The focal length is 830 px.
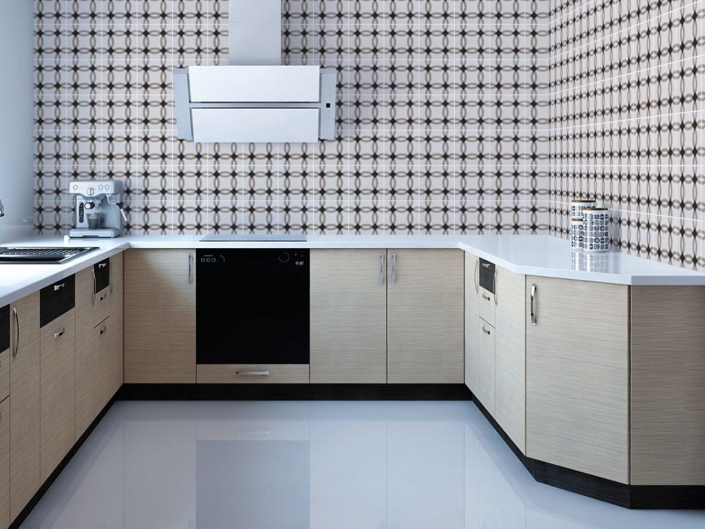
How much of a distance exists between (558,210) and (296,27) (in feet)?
5.90

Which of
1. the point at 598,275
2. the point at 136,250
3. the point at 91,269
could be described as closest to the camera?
the point at 598,275

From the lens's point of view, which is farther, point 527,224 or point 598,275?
point 527,224

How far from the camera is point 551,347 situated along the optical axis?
10.3 ft

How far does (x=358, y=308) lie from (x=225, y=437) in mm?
1044

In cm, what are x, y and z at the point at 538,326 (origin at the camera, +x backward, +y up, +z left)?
(-318, -24, -71)

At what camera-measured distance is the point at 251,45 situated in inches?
174

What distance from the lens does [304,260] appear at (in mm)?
4345

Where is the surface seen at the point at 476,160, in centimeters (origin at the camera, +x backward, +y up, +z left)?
(-482, 61, -72)

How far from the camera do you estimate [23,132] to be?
4487mm

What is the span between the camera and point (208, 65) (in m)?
4.70

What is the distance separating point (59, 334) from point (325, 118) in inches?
79.2

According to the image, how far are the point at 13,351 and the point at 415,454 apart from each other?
69.0 inches

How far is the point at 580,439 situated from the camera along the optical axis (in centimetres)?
308

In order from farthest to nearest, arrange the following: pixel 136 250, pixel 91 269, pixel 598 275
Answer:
1. pixel 136 250
2. pixel 91 269
3. pixel 598 275

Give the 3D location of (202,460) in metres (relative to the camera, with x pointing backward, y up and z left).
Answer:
(-3.42, -0.82, 0.62)

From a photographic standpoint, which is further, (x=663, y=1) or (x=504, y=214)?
(x=504, y=214)

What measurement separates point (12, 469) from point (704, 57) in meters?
2.71

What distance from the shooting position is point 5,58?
4.18 m

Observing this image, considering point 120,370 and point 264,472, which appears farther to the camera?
point 120,370

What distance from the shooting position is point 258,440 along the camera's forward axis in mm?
3687

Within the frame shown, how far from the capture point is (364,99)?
188 inches

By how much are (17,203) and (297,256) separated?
1.56 m
